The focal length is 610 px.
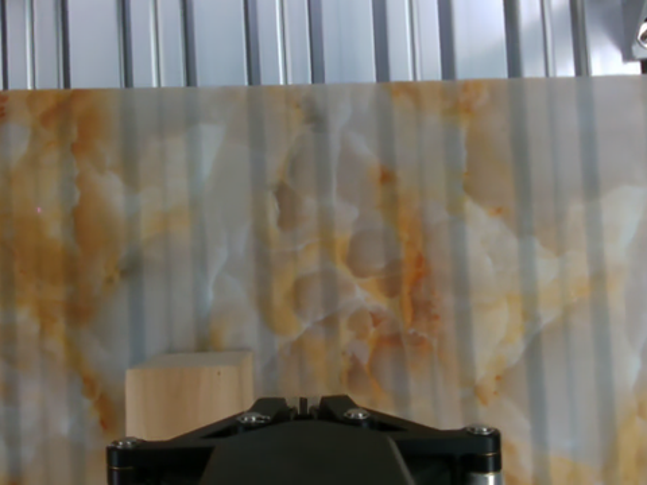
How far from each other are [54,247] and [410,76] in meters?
0.25

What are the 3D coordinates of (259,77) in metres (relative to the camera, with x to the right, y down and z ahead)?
(-0.040, -0.104, 0.385)

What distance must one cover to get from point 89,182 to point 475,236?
243mm

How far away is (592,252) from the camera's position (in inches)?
14.82

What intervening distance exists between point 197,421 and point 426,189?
192 millimetres

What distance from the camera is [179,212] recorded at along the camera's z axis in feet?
1.25

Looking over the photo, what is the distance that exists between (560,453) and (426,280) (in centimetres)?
13.0

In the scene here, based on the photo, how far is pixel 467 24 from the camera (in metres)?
0.39

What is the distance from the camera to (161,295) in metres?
0.38

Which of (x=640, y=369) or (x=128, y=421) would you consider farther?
(x=640, y=369)

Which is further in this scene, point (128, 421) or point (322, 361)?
point (322, 361)

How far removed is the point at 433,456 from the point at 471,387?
0.26m

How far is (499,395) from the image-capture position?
0.37m

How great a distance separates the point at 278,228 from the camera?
37.9cm

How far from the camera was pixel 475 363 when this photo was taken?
1.225ft

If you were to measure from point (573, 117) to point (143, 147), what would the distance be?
0.877ft

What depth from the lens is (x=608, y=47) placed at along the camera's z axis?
384 millimetres

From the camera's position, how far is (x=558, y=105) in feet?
1.25

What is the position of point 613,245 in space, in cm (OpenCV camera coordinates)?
(17.7, 0.2, 37.6)

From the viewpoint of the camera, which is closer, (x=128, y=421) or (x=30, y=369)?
(x=128, y=421)

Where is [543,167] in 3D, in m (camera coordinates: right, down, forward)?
(0.135, -0.046, 0.379)
